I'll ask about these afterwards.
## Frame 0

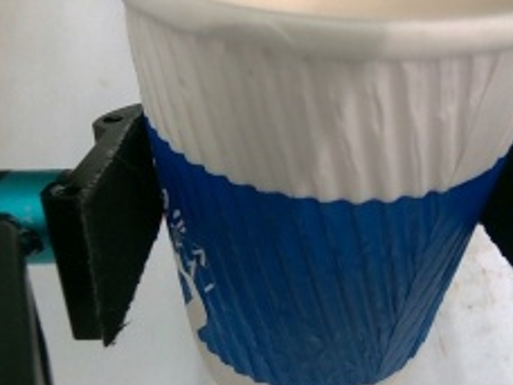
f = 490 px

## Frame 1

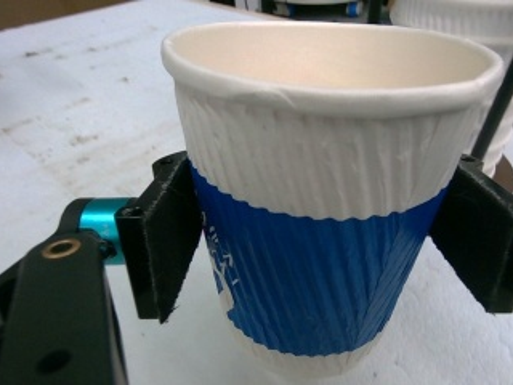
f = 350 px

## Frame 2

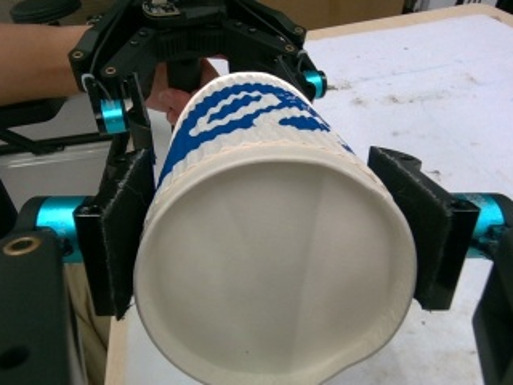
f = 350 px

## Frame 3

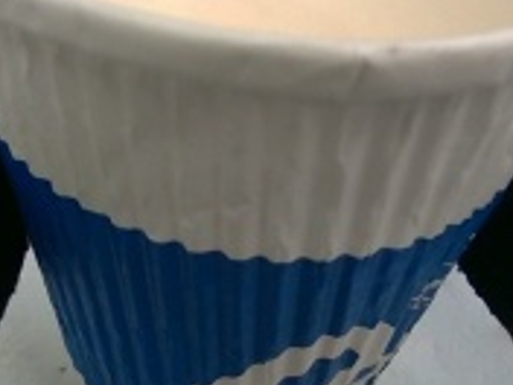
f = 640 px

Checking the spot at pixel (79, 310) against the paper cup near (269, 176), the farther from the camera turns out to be the spot at pixel (79, 310).
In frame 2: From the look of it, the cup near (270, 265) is 7.6 cm from the camera.
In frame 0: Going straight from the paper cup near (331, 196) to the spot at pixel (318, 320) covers 2.6 cm.
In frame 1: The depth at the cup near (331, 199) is 6.2 cm.
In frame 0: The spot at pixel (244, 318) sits 8.7 cm from the camera.
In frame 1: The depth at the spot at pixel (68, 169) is 26.1 cm.
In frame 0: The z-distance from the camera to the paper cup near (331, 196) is 6.6 cm.
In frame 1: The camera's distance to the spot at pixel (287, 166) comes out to 6.0 cm.
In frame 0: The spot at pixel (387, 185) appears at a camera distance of 6.5 cm.
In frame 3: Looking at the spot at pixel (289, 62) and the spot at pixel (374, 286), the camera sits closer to the spot at pixel (289, 62).
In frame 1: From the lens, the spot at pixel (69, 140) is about 29.2 cm away.
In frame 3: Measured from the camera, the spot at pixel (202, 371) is 7.3 cm away.
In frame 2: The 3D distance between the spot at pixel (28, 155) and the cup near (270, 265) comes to 165.9 cm.
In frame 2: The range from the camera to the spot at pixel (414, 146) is 33.3 cm.
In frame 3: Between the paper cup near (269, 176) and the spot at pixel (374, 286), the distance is 2.1 cm.
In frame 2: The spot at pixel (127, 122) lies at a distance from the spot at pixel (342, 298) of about 12.3 cm.
